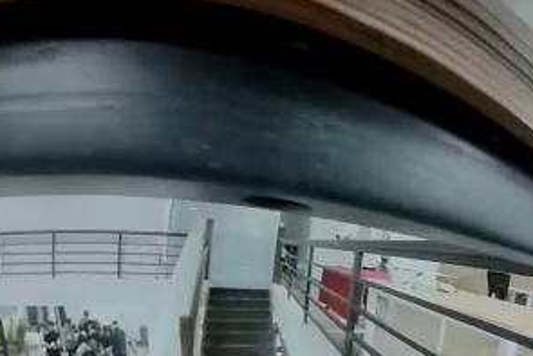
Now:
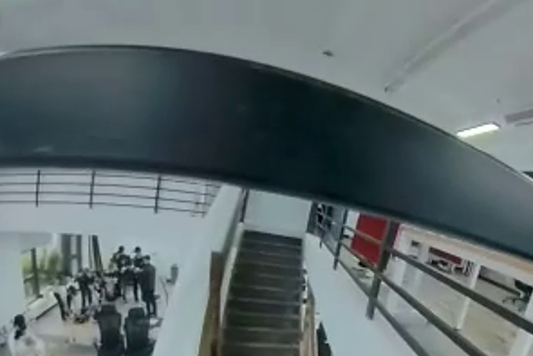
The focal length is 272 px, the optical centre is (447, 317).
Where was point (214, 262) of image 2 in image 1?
[183, 327]
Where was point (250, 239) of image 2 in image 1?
[217, 296]
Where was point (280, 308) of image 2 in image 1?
out of view
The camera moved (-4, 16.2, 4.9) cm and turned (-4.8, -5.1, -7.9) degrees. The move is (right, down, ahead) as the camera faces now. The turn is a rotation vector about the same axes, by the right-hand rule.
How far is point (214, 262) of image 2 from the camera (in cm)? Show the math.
Match in image 1: (183, 327)
Lens distortion: too large to triangulate
Estimated depth ~ 298.8 cm
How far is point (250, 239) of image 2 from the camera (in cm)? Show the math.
Match in image 1: (217, 296)
Lens distortion: too large to triangulate
Estimated depth ~ 440.7 cm
